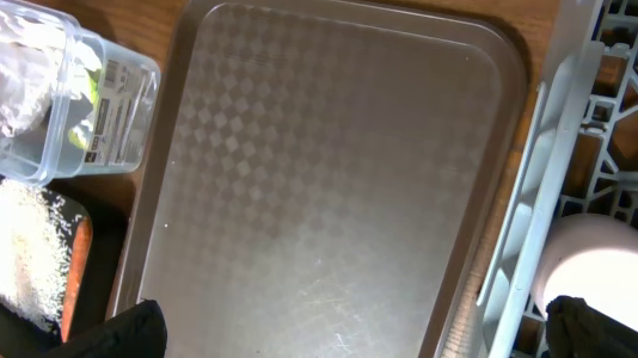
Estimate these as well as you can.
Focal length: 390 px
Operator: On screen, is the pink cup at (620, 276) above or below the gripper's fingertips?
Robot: above
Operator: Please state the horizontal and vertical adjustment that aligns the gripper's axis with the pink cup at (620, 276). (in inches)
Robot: right 4.7; down 1.3
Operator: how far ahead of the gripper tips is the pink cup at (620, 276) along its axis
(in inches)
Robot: 2.6
